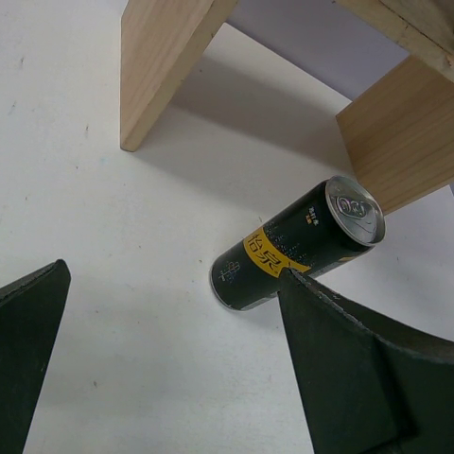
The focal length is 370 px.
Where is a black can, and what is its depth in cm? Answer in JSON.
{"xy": [334, 224], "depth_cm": 23.1}
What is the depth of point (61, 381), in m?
0.246
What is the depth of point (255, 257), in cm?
28.6
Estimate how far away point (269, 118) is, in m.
0.512
